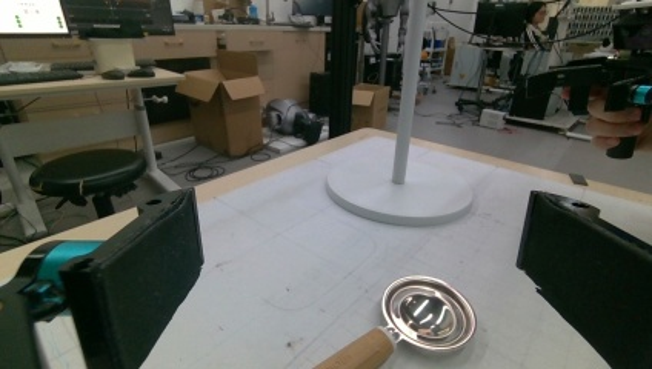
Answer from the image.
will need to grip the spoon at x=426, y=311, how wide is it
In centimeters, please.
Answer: I'd say 4.3 centimeters.
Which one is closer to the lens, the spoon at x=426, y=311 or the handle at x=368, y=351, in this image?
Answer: I'd say the handle.
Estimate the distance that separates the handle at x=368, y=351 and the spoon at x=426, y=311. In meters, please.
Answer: Approximately 0.076 meters.
